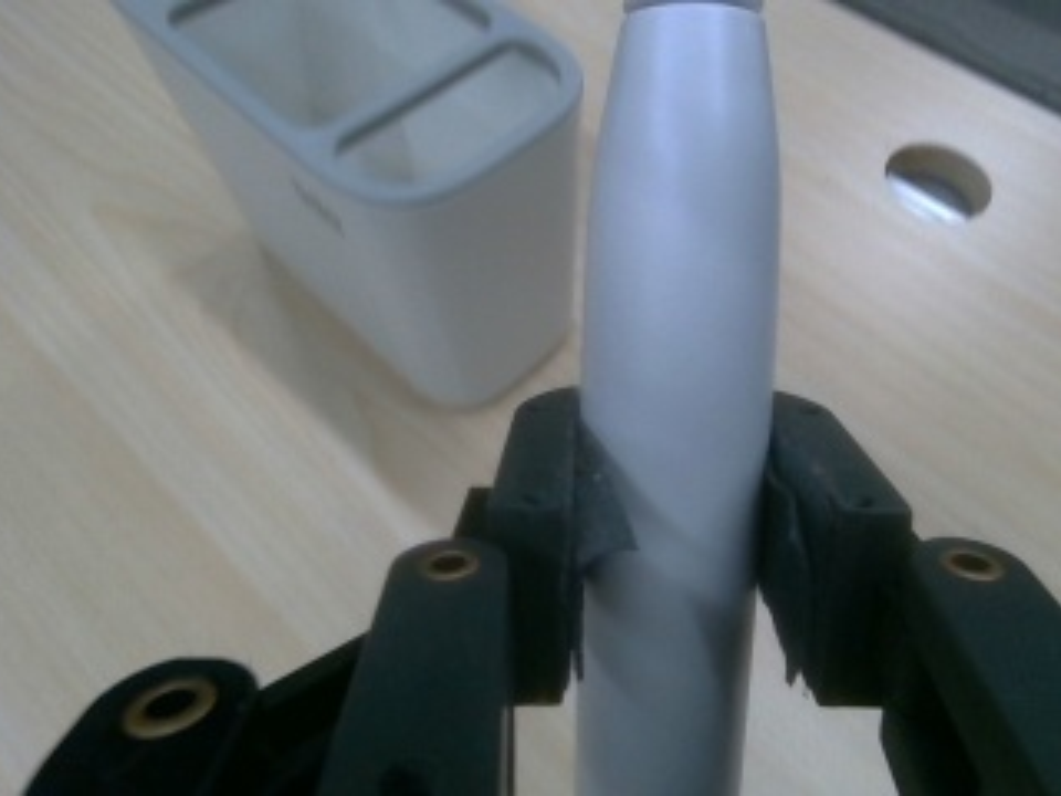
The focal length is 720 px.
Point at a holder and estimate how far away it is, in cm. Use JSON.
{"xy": [399, 217], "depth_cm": 17.3}
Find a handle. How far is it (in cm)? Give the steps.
Position in the image: (678, 333)
Opposite edges: (581, 394), (769, 401)
Apparent span = sqrt((769 - 581)^2 + (401 - 394)^2) = 188 px
Physical span ≈ 2.3 cm
Depth = focal length * physical span / apparent span = 720 * 2.3 / 188 = 8.8 cm
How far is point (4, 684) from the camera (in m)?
0.222
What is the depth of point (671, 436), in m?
0.084
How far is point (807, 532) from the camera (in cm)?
7.9
